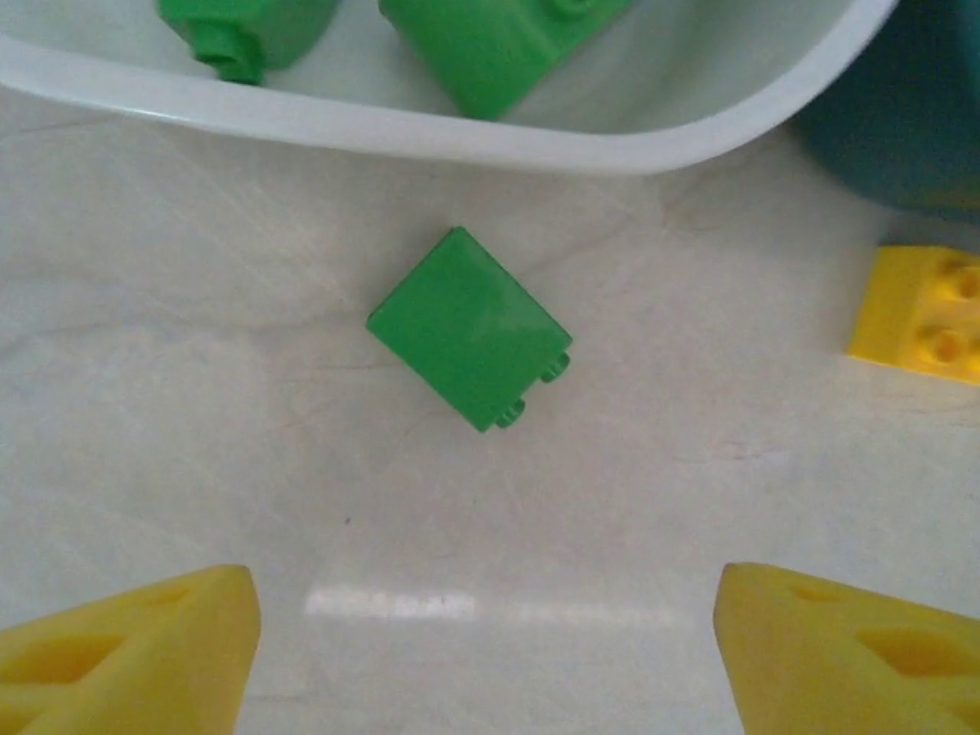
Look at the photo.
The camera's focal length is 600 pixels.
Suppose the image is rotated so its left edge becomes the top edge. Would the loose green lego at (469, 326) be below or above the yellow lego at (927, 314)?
above
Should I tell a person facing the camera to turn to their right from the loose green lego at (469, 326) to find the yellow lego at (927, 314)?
no
